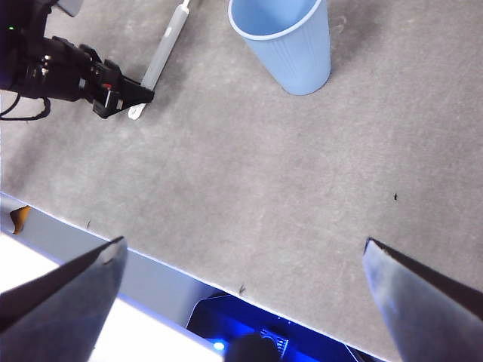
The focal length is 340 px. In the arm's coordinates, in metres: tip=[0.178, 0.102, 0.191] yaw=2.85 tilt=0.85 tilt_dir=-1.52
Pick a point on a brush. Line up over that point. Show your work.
Brush: pixel (162, 53)
Where the gripper would land: (320, 291)
Error right in the image: about -0.183 m
Error up in the image: about 0.302 m
Image right, in the arm's axes = (cos(yaw), sin(yaw)) = (cos(2.85), sin(2.85)) = (-0.958, 0.287)
Image up, in the arm's axes = (-sin(yaw), cos(yaw)) = (-0.287, -0.958)
Move = error right * image right + error up * image up = -0.183 * (-0.958, 0.287) + 0.302 * (-0.287, -0.958) = (0.089, -0.342) m
New position = tip + move = (0.178, 0.102) + (0.089, -0.342) = (0.267, -0.240) m
Length of the move = sqrt(0.089^2 + (-0.342)^2) = 0.353 m
Lined up to begin with (within 0.02 m)? 0.353 >= 0.02, so no
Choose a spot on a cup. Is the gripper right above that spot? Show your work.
Cup: pixel (286, 41)
Where the gripper would land: (320, 291)
Error right in the image: about 0.002 m
Error up in the image: about 0.176 m
Image right, in the arm's axes = (cos(yaw), sin(yaw)) = (cos(2.85), sin(2.85)) = (-0.958, 0.287)
Image up, in the arm's axes = (-sin(yaw), cos(yaw)) = (-0.287, -0.958)
Move = error right * image right + error up * image up = 0.002 * (-0.958, 0.287) + 0.176 * (-0.287, -0.958) = (-0.052, -0.168) m
New position = tip + move = (0.178, 0.102) + (-0.052, -0.168) = (0.126, -0.066) m
Length of the move = sqrt((-0.052)^2 + (-0.168)^2) = 0.176 m
Lined up (within 0.02 m)? 0.176 >= 0.02, so no
